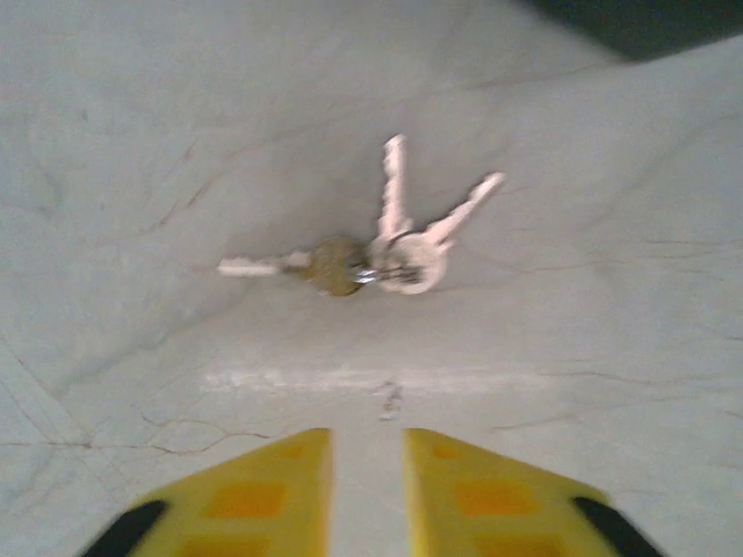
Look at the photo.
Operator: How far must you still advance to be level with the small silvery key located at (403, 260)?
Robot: Approx. 4.5 centimetres.
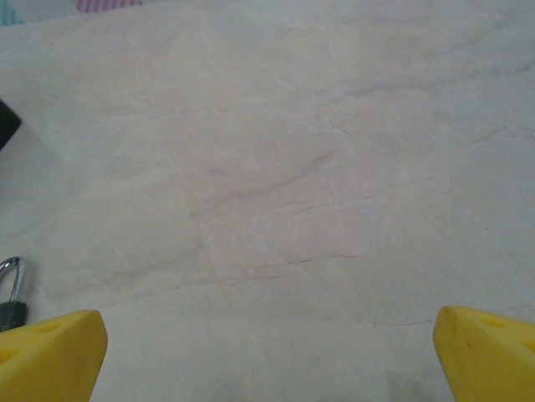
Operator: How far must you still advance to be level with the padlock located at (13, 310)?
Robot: Approx. 5.9 centimetres.
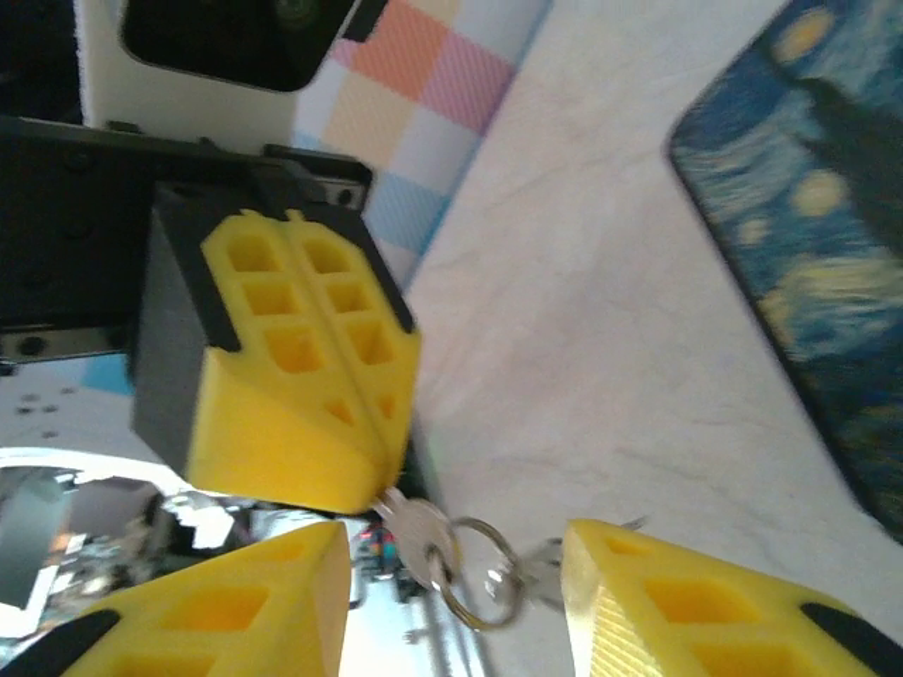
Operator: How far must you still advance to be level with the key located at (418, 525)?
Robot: Approx. 1.0 centimetres.
